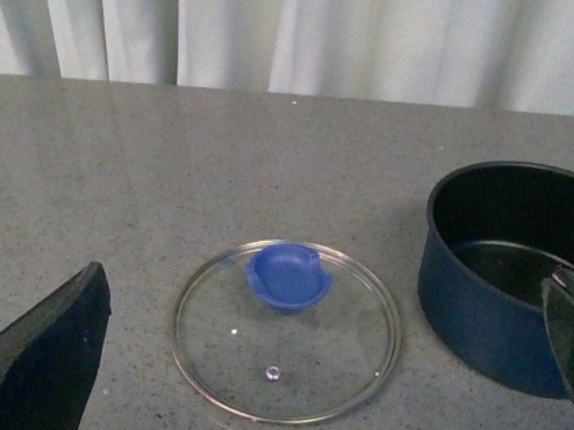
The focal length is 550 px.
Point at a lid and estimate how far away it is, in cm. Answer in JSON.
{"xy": [289, 329], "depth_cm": 39.7}
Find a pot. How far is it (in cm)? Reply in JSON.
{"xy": [509, 223], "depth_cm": 46.6}
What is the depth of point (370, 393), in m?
0.350
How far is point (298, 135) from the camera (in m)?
0.650
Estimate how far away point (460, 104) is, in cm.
72.4
